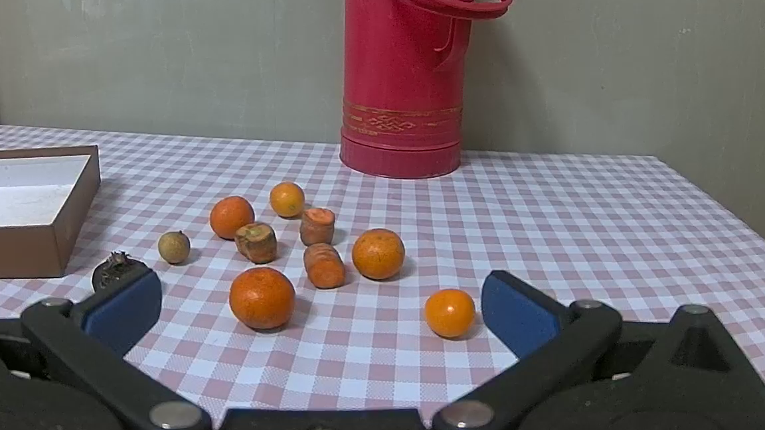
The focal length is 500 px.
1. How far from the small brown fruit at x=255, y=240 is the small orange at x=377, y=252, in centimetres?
The distance is about 9.6 centimetres.
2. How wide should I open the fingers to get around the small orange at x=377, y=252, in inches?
Close to 1.5 inches.
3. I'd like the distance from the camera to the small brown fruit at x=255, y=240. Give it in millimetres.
It's roughly 384 millimetres from the lens.
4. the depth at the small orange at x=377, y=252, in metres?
0.357 metres, roughly.
